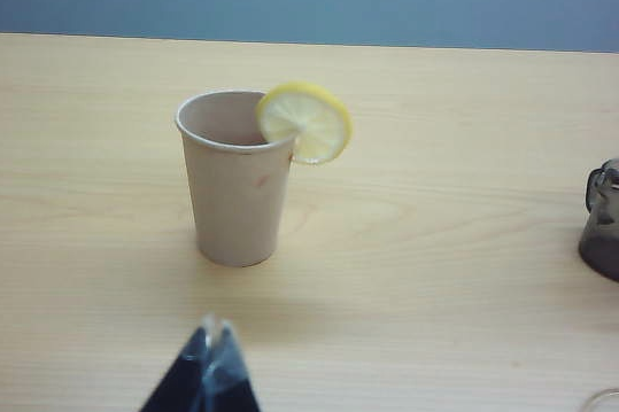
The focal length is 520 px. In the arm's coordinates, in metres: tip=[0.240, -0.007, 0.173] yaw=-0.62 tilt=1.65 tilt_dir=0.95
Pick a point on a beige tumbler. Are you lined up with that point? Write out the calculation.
Beige tumbler: at (234, 177)
Where the gripper would land if lowered straight down: below the picture
Gap right in the picture ≈ -0.006 m
Gap up in the picture ≈ 0.181 m
Picture right, in the arm's axes = (cos(yaw), sin(yaw)) = (cos(-0.62), sin(-0.62)) = (0.814, -0.581)
Picture up, in the arm's axes = (-sin(yaw), cos(yaw)) = (0.581, 0.814)
Move = gap right × picture right + gap up × picture up = -0.006 × (0.814, -0.581) + 0.181 × (0.581, 0.814) = (0.100, 0.151) m
New position = tip + move = (0.240, -0.007) + (0.100, 0.151) = (0.340, 0.144) m
Distance to move = √(0.100² + 0.151²) = 0.181 m
Lined up (within 0.02 m)? 0.181 ≥ 0.02, so no
